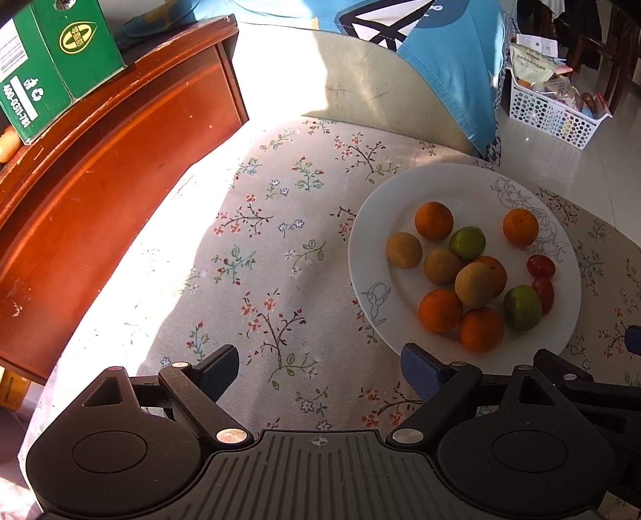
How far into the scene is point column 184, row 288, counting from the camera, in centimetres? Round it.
The camera is separated from point column 184, row 288 by 25cm.

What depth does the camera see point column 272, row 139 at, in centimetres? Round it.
The distance from the camera to point column 272, row 139 is 35cm.

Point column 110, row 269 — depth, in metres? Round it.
The z-distance from the camera to point column 110, row 269 is 0.28m.

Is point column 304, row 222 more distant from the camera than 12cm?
Yes.

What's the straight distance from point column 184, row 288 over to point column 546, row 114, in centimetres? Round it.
Point column 184, row 288 and point column 546, row 114 are 122cm apart.

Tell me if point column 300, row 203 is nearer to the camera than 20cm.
No.

